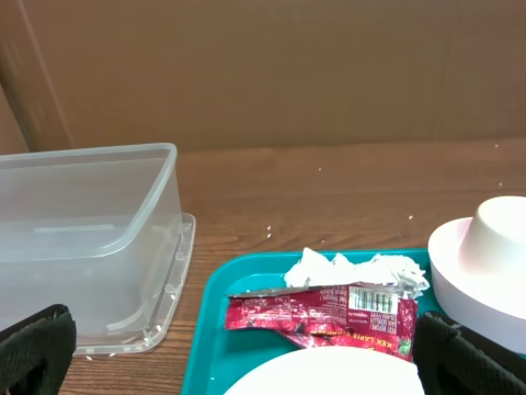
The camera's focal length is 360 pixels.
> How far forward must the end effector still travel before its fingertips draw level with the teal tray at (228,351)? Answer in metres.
0.126
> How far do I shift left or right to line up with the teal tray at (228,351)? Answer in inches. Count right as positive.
-0.5
